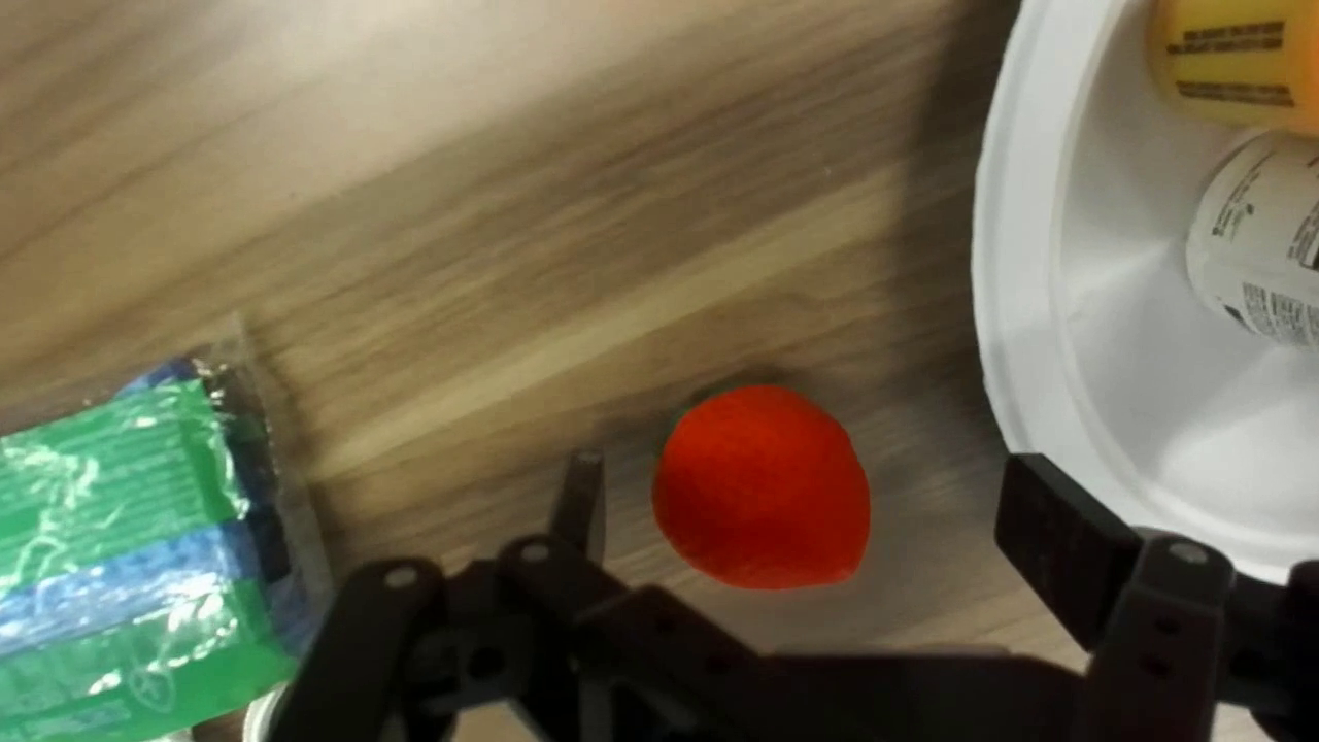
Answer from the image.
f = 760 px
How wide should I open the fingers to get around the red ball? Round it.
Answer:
approx. 0.04 meters
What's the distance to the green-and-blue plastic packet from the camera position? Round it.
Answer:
approx. 0.15 meters
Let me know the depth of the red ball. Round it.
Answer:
approx. 0.14 meters
